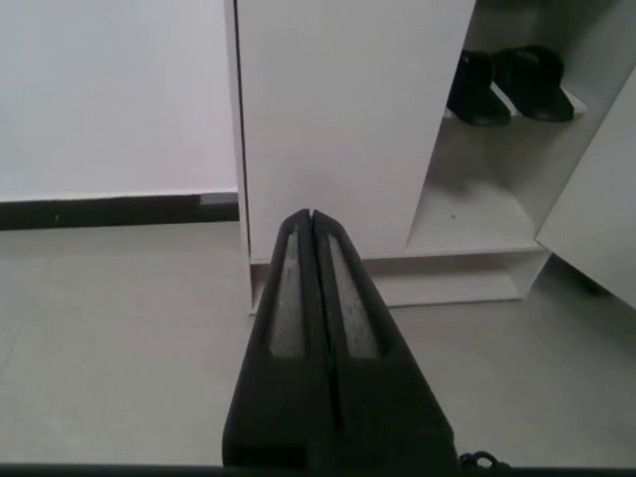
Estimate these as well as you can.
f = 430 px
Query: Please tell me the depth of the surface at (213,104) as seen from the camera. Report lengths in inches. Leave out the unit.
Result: 26.4
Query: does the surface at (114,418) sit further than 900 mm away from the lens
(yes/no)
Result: No.
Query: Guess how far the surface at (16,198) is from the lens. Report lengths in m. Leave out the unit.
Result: 0.723
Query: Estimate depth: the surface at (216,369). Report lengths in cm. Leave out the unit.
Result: 60.7
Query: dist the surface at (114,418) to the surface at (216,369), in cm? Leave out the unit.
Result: 14.7
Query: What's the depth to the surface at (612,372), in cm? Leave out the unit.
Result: 66.3
